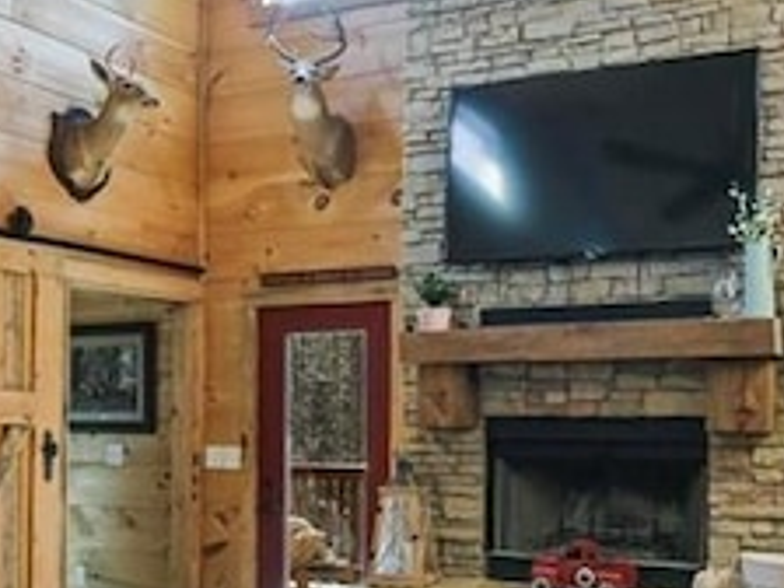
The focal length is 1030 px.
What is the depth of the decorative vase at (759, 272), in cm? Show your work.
Endpoints: (758, 238), (759, 317)
Real size ≈ 31.7 cm
Size in the image = √((759 − 758)² + (317 − 238)²) = 79 px
Distance from the camera = focal length × real size ÷ size in the image = 1030 × 31.7 ÷ 79 = 413.3 cm
